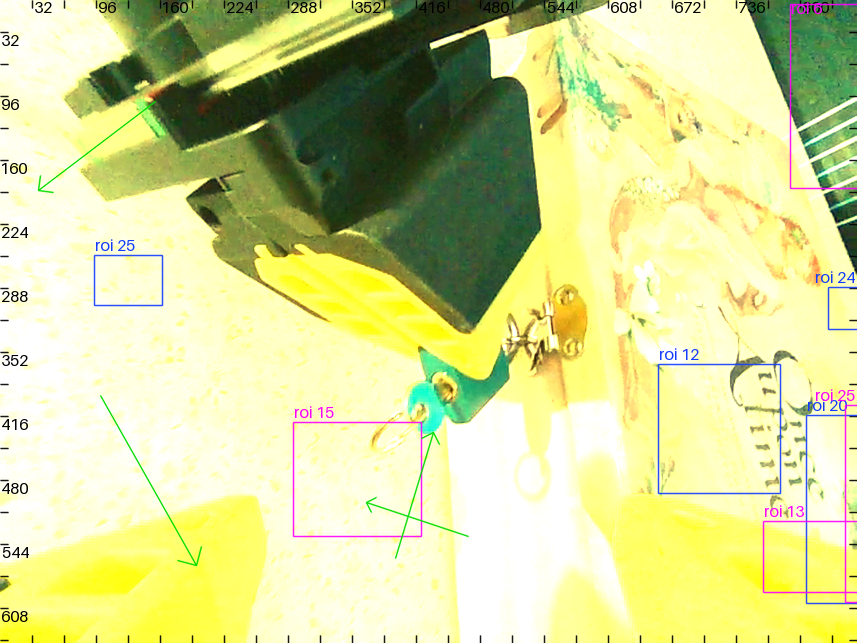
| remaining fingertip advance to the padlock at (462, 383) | 5.1 centimeters. |
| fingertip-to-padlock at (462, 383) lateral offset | 0.7 centimeters to the right. |
